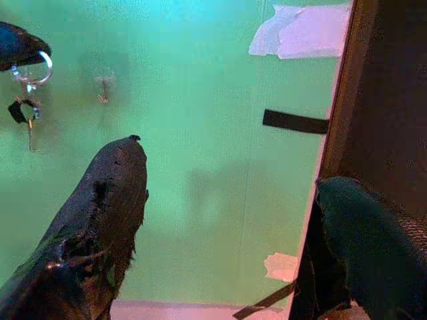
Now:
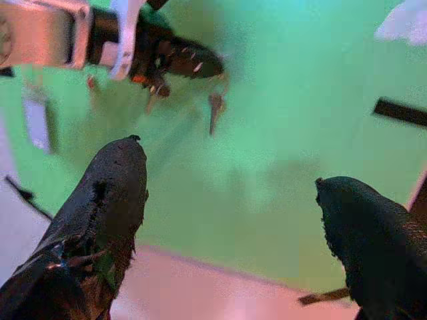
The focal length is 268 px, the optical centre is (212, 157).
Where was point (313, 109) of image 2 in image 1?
[208, 125]
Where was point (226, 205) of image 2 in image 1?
[140, 235]
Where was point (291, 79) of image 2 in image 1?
[181, 98]
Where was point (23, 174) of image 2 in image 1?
out of view
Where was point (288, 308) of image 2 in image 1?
out of view
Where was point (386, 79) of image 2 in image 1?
[267, 90]
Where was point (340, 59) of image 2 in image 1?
[223, 75]
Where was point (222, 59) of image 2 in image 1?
[106, 83]
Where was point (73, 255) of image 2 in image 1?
on the gripper
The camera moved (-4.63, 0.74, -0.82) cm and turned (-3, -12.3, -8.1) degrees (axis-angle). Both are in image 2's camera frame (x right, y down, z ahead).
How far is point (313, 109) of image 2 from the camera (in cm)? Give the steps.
In image 1: (208, 125)
Lens distortion: small
With the camera's turn undone = (208, 125) rotated by (3, 12.3, 8.1) degrees = (272, 114)
Shift in x = 272 - 313 = -41 px
Pixels from centre = 272 - 212 = 60 px
Depth = (focal length * move right - pixels from centre * move ahead) / shift = (268 * (-4.63) - 60 * (-0.82)) / (-41) = (-1240.84 - (-49.2)) / (-41) = -1191.64 / (-41) = 29.1 cm
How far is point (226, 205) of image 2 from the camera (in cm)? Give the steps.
In image 1: (140, 235)
Lens distortion: small
With the camera's turn undone = (140, 235) rotated by (3, 12.3, 8.1) degrees = (191, 211)
Shift in x = 191 - 226 = -35 px
Pixels from centre = 191 - 212 = -21 px
Depth = (focal length * move right - pixels from centre * move ahead) / shift = (268 * (-4.63) - (-21) * (-0.82)) / (-35) = (-1240.84 - 17.22) / (-35) = -1258.06 / (-35) = 35.9 cm
